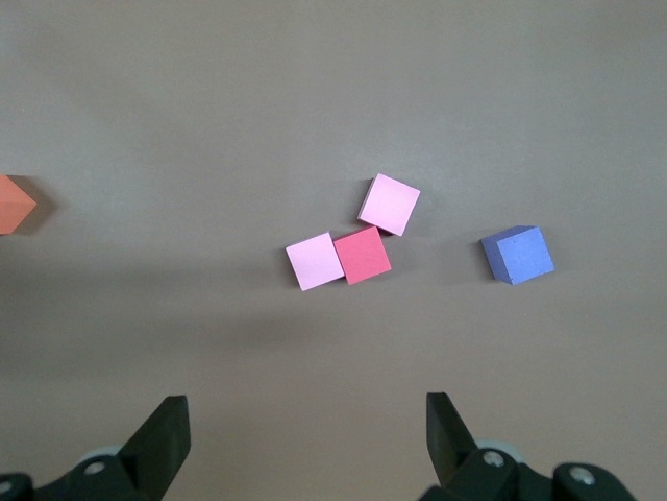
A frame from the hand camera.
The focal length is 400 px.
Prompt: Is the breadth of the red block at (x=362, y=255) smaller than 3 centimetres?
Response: No

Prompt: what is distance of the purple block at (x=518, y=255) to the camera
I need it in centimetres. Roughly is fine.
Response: About 52 centimetres

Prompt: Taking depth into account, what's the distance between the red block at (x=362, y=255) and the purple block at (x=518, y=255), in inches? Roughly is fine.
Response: About 8 inches

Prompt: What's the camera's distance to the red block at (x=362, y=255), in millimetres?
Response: About 518 millimetres

